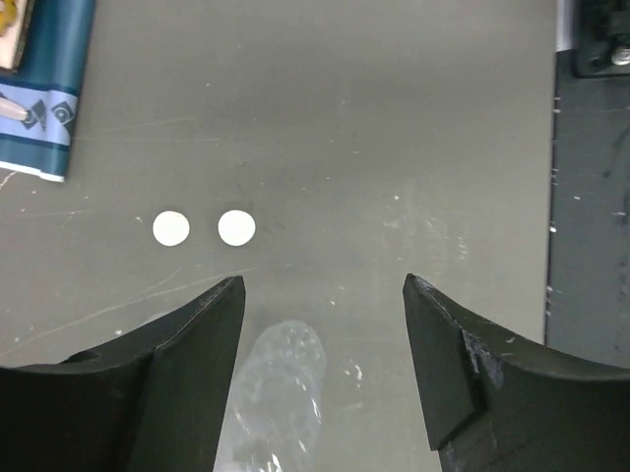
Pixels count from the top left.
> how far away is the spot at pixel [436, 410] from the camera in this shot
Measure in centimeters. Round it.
approximately 11 centimetres
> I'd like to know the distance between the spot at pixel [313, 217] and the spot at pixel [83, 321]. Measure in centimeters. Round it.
approximately 25 centimetres
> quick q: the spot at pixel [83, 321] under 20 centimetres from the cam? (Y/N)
N
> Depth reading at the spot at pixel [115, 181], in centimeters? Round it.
approximately 36 centimetres
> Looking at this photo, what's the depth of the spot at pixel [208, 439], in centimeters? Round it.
approximately 11 centimetres
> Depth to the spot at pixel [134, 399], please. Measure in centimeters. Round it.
approximately 7 centimetres
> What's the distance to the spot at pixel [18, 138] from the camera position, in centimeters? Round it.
approximately 36 centimetres
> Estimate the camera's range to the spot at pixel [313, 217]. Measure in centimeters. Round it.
approximately 35 centimetres
